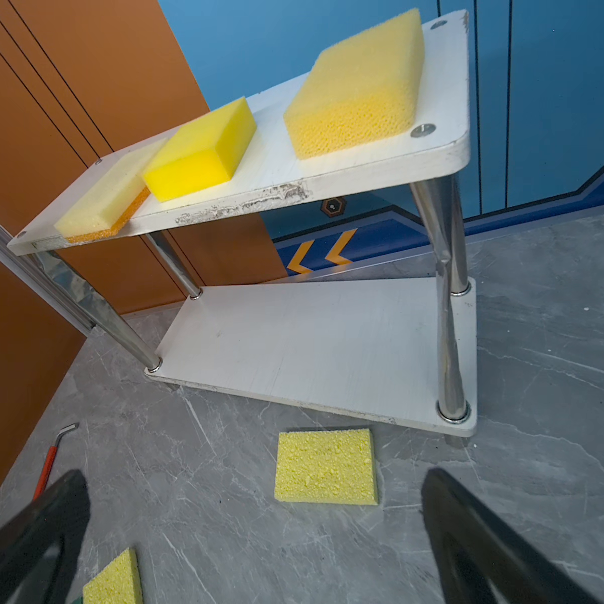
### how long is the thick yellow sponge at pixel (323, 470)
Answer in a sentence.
A ruler laid along the thick yellow sponge at pixel (323, 470) would read about 12.2 centimetres.

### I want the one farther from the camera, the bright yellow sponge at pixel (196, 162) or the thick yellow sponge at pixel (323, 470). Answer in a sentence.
In this photo, of the bright yellow sponge at pixel (196, 162) and the thick yellow sponge at pixel (323, 470), the more distant one is the thick yellow sponge.

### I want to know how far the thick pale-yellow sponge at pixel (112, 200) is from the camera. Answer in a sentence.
The range from the camera to the thick pale-yellow sponge at pixel (112, 200) is 28.8 centimetres.

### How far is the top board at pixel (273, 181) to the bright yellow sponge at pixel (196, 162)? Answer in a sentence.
A straight line from the top board at pixel (273, 181) to the bright yellow sponge at pixel (196, 162) would be 6.6 centimetres long.

